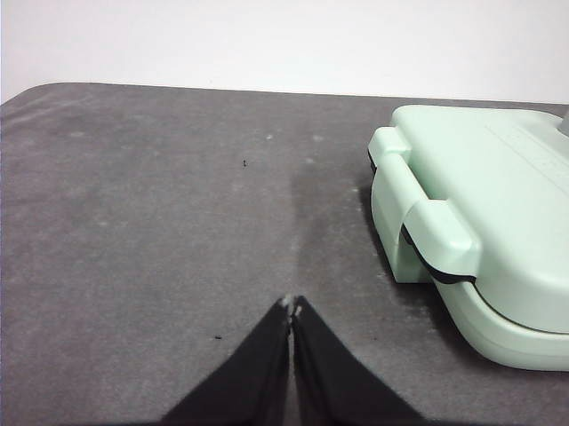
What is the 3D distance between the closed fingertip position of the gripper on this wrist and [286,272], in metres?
0.18

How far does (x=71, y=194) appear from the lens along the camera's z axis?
0.38 metres

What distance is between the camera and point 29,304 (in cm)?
26.5

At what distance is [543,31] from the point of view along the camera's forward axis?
661 millimetres

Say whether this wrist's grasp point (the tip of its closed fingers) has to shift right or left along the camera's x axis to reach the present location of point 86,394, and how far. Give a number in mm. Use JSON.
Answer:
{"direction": "left", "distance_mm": 110}

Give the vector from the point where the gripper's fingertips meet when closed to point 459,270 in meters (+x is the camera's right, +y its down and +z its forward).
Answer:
(0.091, 0.002, 0.099)

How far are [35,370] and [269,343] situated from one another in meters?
0.20

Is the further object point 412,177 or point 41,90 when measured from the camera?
point 41,90

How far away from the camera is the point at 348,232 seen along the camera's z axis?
14.01 inches

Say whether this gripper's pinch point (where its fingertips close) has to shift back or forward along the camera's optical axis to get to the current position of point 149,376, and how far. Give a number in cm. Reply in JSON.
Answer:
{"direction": "forward", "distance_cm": 10.4}

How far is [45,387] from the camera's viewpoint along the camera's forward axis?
21.8 centimetres

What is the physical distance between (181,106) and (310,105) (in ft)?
0.65

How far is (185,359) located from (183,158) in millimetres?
272

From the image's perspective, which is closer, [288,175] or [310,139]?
[288,175]

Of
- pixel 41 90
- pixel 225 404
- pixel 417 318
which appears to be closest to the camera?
pixel 225 404

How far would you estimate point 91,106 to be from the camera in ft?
1.90

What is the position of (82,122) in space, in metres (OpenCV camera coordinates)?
(-0.271, -0.119, 0.528)

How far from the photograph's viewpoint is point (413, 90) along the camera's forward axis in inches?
27.75

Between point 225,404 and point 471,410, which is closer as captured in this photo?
point 225,404

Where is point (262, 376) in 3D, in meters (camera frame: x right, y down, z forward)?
(-0.005, 0.032, 0.078)

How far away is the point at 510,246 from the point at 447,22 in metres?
0.56

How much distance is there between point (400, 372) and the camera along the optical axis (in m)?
0.24

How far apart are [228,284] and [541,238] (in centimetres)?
19.7

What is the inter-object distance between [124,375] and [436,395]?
175mm

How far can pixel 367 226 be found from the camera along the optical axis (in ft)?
1.20

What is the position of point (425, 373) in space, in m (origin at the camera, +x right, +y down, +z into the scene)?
(0.079, 0.095, 0.240)

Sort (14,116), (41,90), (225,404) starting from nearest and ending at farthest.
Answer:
(225,404)
(14,116)
(41,90)
